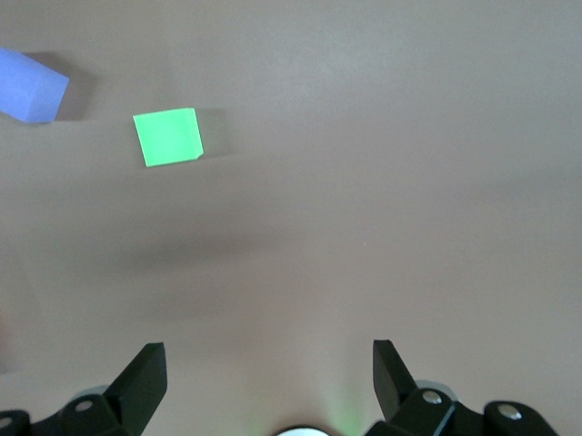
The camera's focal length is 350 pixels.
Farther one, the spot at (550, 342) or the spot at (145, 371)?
spot at (550, 342)
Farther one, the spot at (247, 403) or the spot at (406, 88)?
spot at (247, 403)
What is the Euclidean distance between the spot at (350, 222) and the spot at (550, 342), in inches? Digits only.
17.9
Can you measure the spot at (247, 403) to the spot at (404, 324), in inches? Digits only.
11.9
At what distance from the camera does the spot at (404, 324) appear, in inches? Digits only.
23.3
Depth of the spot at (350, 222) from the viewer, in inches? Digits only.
20.8
